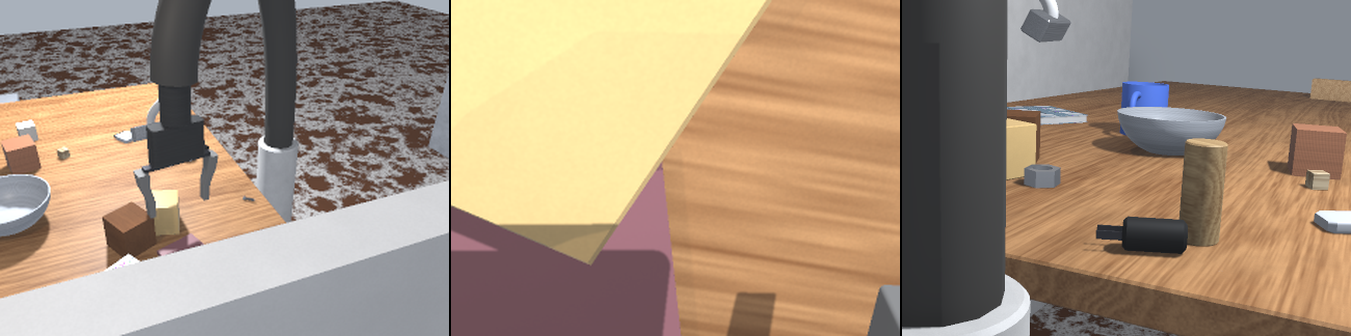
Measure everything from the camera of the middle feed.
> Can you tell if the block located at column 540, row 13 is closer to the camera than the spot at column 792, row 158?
Yes
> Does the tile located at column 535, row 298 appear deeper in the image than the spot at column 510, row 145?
Yes
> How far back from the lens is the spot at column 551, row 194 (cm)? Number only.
10.8
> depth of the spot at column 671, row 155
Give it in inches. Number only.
6.8
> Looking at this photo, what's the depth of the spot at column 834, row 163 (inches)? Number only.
7.0
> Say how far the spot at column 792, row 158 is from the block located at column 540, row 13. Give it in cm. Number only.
9.6
